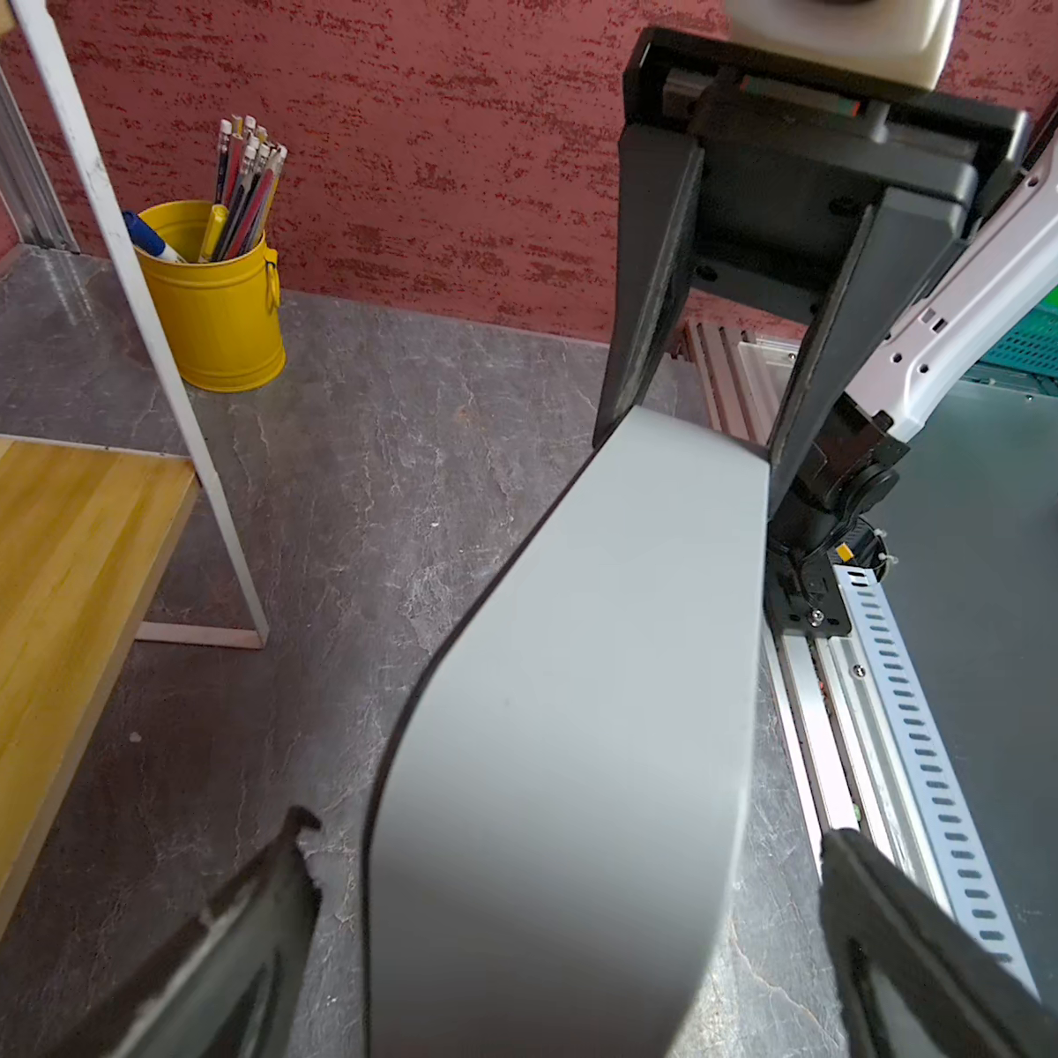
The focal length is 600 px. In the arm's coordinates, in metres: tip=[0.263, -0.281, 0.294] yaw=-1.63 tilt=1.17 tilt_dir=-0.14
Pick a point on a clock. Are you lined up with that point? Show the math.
Clock: at (577, 732)
Where the gripper would land if it went straight down: (565, 860)
Error right in the picture ≈ -0.004 m
Error up in the picture ≈ 0.005 m
Picture right, in the arm's axes = (cos(yaw), sin(yaw)) = (cos(-1.63), sin(-1.63)) = (-0.059, -0.998)
Picture up, in the arm's axes = (-sin(yaw), cos(yaw)) = (0.998, -0.059)
Move = error right × picture right + error up × picture up = -0.004 × (-0.059, -0.998) + 0.005 × (0.998, -0.059) = (0.005, 0.004) m
Goal = tip + move = (0.263, -0.281) + (0.005, 0.004) = (0.268, -0.277) m
Length of the move = √(0.005² + 0.004²) = 0.006 m
Lined up (within 0.02 m)? 0.006 < 0.02, so yes
